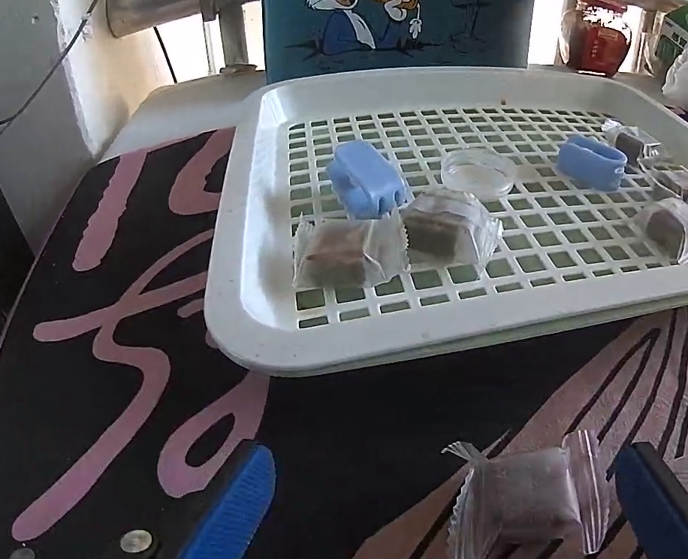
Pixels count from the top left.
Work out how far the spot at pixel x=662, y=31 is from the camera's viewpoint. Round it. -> 17 inches
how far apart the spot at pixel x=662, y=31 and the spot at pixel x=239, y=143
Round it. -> 21 inches
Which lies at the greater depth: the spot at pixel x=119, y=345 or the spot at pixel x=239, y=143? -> the spot at pixel x=239, y=143
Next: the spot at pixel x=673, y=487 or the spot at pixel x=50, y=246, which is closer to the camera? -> the spot at pixel x=673, y=487
